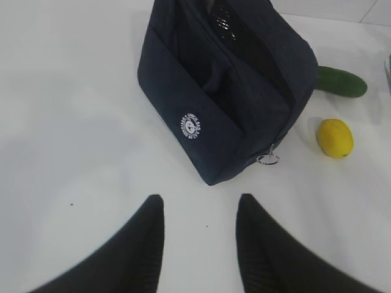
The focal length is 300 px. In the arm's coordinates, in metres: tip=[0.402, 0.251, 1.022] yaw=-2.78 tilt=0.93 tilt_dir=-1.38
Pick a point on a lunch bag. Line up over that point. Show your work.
Lunch bag: at (226, 85)
Going straight down, the gripper lands at: (146, 281)
Gap right in the picture ≈ 0.053 m
Gap up in the picture ≈ 0.167 m
Picture right, in the arm's axes = (cos(yaw), sin(yaw)) = (cos(-2.78), sin(-2.78)) = (-0.935, -0.354)
Picture up, in the arm's axes = (-sin(yaw), cos(yaw)) = (0.354, -0.935)
Move = gap right × picture right + gap up × picture up = 0.053 × (-0.935, -0.354) + 0.167 × (0.354, -0.935) = (0.010, -0.175) m
Goal = tip + move = (0.402, 0.251) + (0.010, -0.175) = (0.412, 0.076) m
Length of the move = √(0.010² + (-0.175)²) = 0.175 m
Lined up already (within 0.02 m)? 0.175 ≥ 0.02, so no
